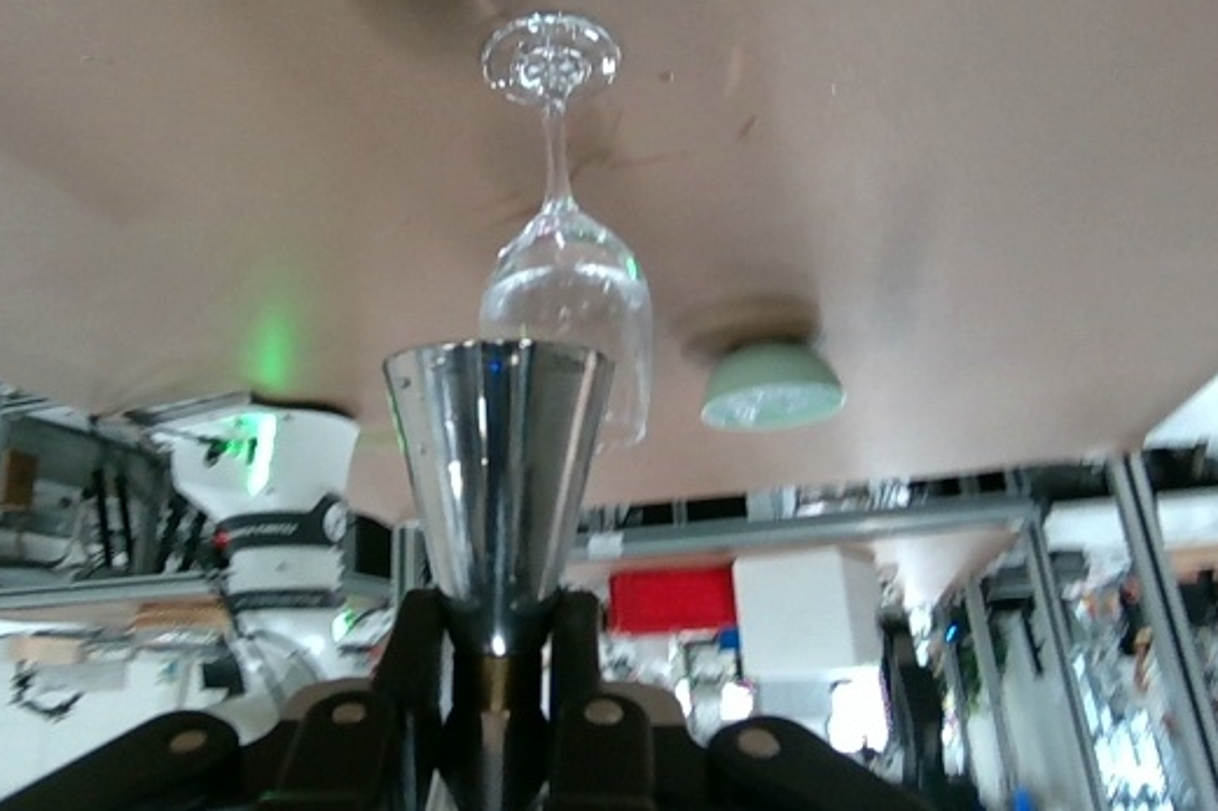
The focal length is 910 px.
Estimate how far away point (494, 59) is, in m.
0.45
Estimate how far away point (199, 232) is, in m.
0.60
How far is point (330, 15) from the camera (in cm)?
41.8
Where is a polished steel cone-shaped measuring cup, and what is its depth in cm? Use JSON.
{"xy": [496, 419], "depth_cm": 14.3}
